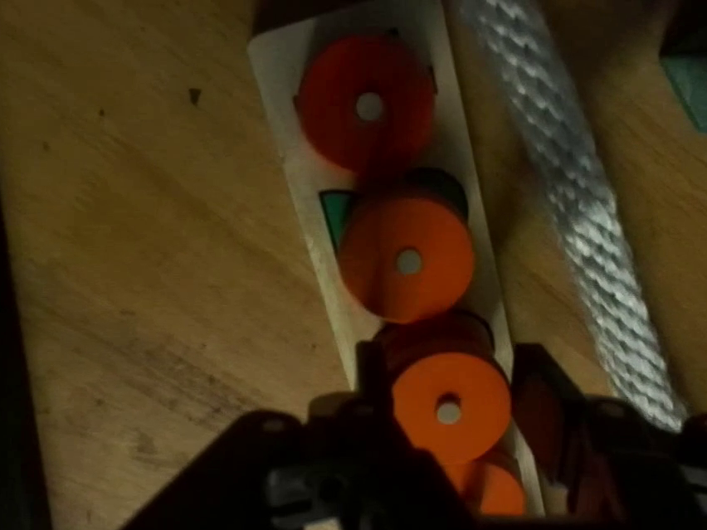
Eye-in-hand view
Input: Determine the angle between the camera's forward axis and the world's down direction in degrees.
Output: roughly 15°
